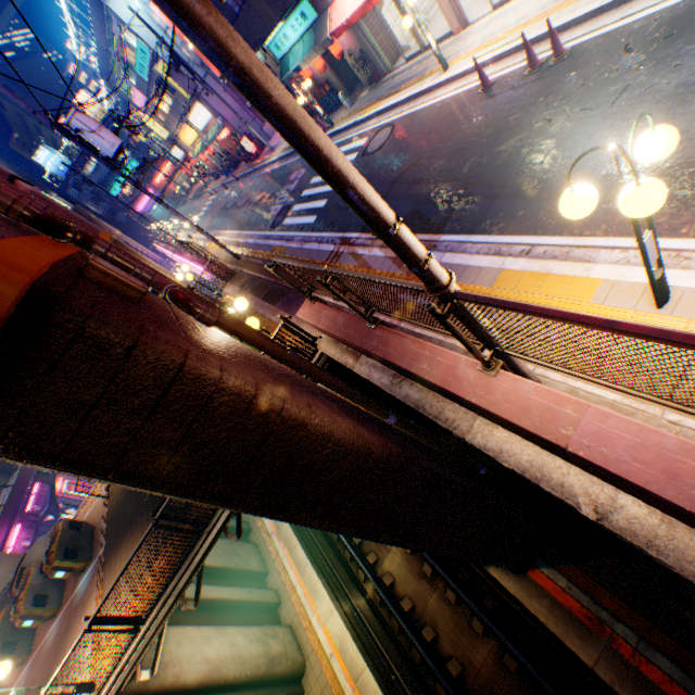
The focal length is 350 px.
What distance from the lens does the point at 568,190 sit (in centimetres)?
295

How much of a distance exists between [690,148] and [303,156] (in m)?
5.86

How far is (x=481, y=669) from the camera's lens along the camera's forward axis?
9.32 metres

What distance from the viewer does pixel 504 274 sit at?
18.7 feet

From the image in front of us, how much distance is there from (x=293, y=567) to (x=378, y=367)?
1146 cm

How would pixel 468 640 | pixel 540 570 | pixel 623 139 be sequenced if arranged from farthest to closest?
pixel 468 640
pixel 540 570
pixel 623 139

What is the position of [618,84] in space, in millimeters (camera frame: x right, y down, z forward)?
(4858, -4722, 6230)

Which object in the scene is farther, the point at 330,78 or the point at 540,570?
the point at 330,78

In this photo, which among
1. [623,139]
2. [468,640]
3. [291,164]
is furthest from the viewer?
[291,164]

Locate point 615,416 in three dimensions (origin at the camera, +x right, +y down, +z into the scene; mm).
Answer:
(2264, 583, 2939)

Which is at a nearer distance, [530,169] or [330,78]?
[530,169]

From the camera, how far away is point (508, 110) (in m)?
8.14

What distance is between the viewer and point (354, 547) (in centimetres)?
1354

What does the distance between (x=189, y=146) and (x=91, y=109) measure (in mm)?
38969

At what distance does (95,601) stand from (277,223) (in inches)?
607

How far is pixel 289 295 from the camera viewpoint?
11.0m

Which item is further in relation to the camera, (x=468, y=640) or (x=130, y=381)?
(x=468, y=640)

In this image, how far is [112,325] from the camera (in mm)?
2846

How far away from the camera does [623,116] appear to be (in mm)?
5820

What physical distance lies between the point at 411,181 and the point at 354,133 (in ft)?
24.0

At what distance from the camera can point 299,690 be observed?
10961 millimetres

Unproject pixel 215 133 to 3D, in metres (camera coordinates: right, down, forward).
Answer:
(-10.86, -17.65, 28.59)

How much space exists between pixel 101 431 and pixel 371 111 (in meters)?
15.6
